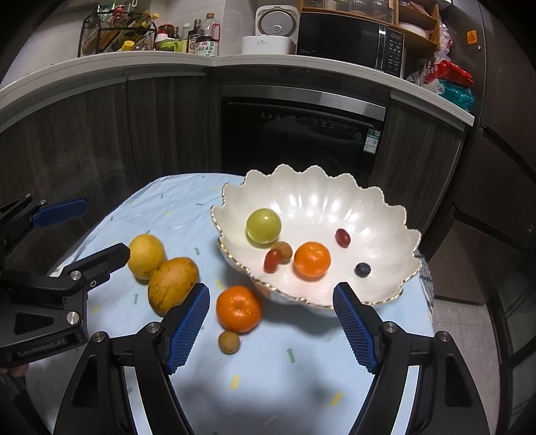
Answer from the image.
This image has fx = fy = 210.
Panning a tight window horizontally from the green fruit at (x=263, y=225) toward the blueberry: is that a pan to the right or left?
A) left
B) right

B) right

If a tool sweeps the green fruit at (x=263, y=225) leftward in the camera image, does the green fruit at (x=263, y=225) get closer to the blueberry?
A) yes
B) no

B) no

